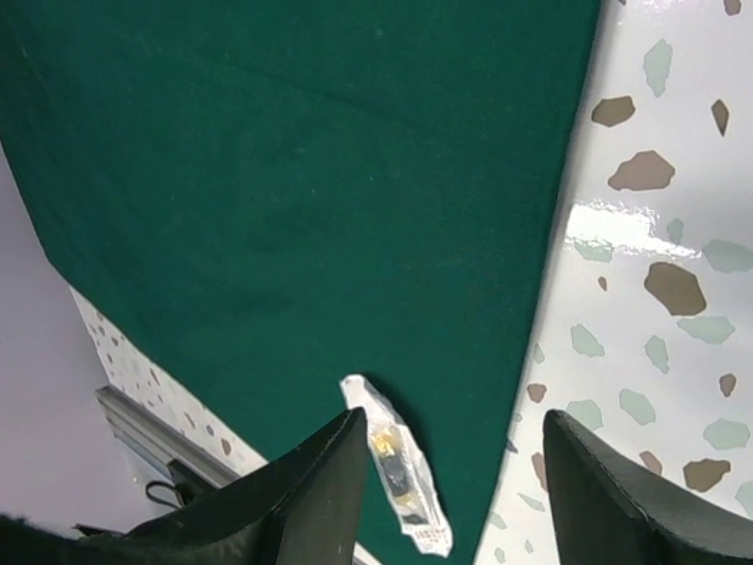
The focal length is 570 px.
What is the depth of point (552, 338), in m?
0.222
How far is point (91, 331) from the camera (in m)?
0.663
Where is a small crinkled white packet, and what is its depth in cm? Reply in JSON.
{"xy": [405, 473], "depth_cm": 31.8}
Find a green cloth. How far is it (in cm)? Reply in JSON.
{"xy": [299, 193], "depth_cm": 28.0}
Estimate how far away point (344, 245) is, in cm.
27.5
